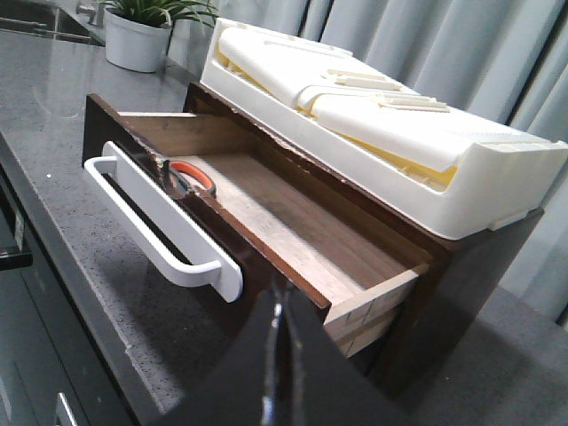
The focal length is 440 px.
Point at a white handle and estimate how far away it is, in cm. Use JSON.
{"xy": [217, 270], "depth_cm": 28.1}
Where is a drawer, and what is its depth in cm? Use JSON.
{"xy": [279, 217], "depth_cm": 44.8}
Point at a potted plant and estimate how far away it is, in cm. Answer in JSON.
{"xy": [138, 26], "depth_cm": 105.1}
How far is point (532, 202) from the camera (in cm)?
41.1
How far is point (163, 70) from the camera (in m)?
1.223
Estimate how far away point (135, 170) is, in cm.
34.7
